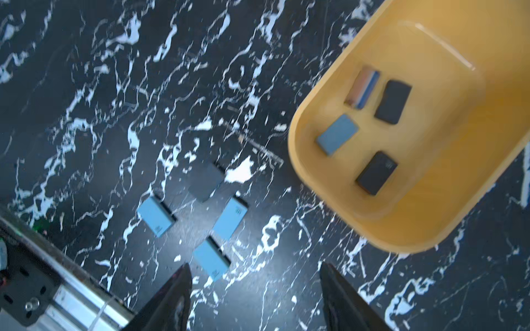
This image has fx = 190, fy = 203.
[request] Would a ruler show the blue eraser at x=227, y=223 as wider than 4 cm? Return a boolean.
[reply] false
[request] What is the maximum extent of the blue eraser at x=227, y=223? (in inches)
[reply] 1.8 in
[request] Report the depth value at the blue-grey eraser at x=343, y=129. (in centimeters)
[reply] 21.8 cm
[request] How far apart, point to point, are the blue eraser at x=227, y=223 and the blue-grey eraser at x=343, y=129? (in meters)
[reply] 0.174 m
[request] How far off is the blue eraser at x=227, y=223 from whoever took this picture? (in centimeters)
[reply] 22.7 cm
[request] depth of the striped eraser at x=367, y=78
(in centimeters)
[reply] 21.4 cm
